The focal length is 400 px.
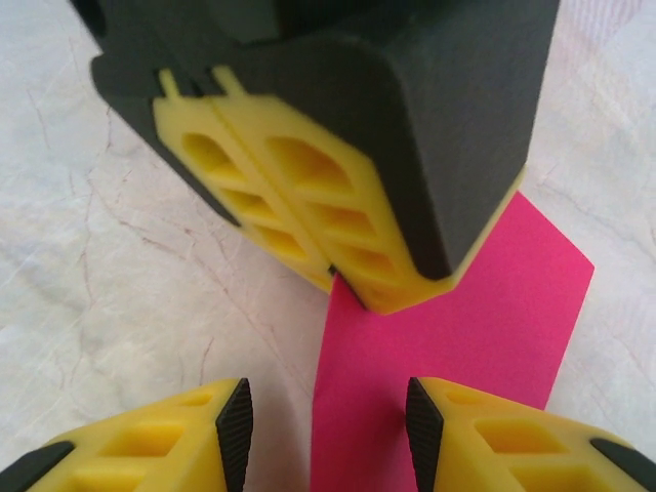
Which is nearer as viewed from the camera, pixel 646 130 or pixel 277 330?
pixel 277 330

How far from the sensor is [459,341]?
4.87 inches

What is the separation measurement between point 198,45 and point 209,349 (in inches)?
3.51

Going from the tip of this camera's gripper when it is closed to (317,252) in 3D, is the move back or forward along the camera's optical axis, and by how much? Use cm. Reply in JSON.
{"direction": "back", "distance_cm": 2.0}

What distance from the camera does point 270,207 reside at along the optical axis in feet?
0.234

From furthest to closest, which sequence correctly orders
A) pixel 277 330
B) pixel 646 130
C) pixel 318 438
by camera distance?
pixel 646 130 → pixel 277 330 → pixel 318 438

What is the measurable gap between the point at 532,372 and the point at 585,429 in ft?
0.250

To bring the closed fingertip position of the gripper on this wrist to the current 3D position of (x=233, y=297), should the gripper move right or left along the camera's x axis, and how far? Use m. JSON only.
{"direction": "left", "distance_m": 0.028}

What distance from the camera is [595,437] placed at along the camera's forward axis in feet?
0.206

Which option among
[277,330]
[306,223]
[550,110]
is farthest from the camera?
[550,110]

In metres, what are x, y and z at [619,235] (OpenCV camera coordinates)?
(0.143, -0.006, 0.192)

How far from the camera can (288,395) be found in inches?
4.43

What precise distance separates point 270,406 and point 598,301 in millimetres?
143

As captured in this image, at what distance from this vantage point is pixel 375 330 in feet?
0.324

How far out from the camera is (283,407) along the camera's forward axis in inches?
4.35

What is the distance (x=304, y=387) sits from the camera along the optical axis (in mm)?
115

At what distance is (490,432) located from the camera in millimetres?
69

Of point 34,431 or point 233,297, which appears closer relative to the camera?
point 34,431

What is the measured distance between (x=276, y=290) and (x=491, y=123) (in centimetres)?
8.8

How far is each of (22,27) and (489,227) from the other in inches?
6.65

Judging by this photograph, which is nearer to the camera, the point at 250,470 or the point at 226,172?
the point at 226,172

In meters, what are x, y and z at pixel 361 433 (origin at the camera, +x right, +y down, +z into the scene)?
(0.009, 0.043, 0.092)

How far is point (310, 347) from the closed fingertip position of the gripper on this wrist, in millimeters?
29

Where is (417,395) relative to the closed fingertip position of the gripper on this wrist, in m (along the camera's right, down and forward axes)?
(0.018, -0.005, -0.010)

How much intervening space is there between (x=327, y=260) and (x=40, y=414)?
0.078m

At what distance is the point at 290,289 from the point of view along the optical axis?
0.127m

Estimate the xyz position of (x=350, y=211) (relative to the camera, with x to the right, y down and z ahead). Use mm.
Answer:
(4, -5, 59)
